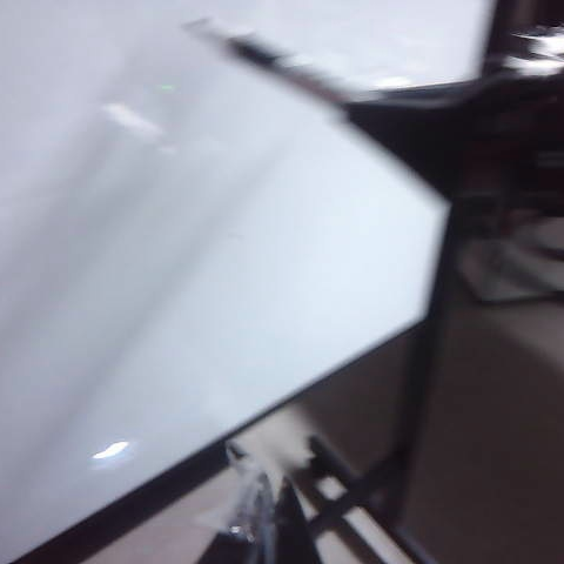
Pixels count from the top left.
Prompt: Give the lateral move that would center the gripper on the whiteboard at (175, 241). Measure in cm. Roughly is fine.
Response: left by 11

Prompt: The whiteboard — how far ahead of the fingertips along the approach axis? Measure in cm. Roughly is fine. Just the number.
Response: 31

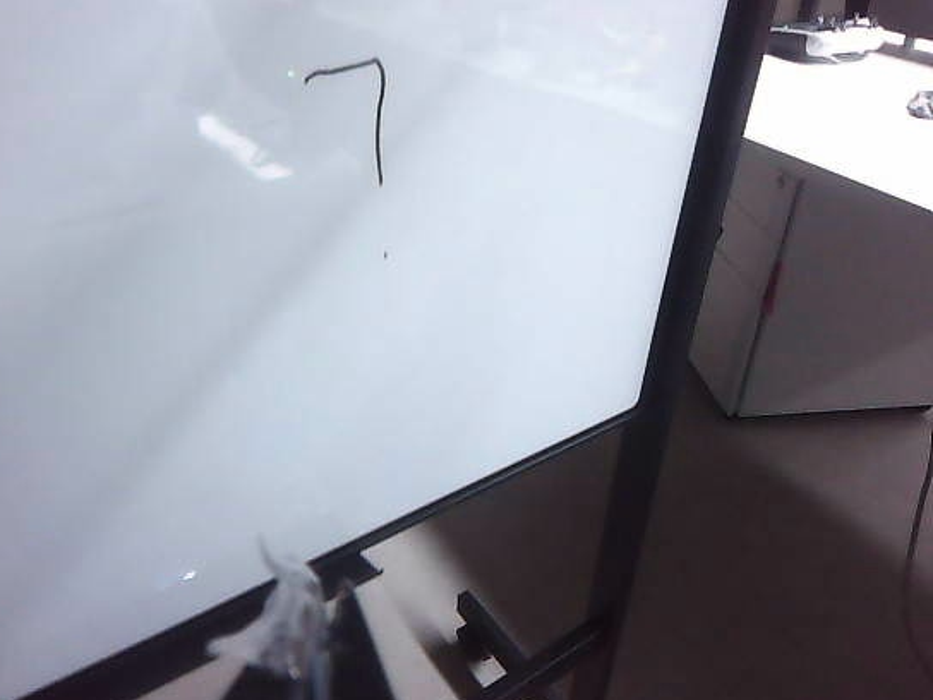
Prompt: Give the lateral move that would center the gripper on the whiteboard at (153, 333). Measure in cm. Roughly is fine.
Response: left by 13

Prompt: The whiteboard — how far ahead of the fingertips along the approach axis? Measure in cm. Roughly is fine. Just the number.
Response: 29

